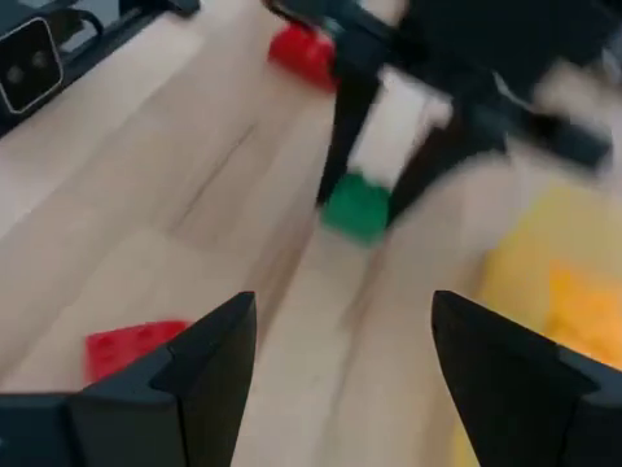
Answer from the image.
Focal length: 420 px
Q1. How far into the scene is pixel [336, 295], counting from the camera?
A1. About 0.239 m from the camera.

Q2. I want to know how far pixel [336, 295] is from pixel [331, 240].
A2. It comes to 0.037 m.

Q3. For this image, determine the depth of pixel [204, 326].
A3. The depth is 0.082 m.

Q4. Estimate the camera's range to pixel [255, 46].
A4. I'd estimate 0.344 m.

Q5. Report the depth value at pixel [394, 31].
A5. Maybe 0.184 m.

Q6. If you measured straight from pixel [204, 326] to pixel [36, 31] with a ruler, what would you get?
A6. My estimate is 0.218 m.

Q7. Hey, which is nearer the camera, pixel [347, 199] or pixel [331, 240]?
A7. Pixel [347, 199] is closer to the camera.

